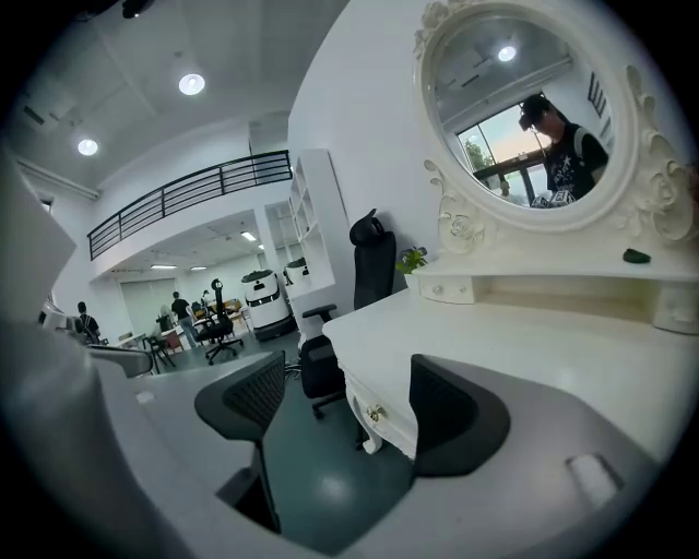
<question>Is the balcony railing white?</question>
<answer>No, the balcony railing is black.</answer>
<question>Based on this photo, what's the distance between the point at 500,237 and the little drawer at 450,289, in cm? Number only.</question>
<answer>18.7</answer>
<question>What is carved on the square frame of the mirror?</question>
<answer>The mirror's frame is oval rather than square, and it has carved flowers and leaves.</answer>
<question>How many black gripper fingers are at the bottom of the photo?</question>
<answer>Two gripper fingers</answer>
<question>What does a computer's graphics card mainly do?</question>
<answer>It produces the images that are shown on the screen.</answer>
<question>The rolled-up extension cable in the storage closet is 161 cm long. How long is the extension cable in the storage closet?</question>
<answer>The extension cable is 161 cm long.</answer>
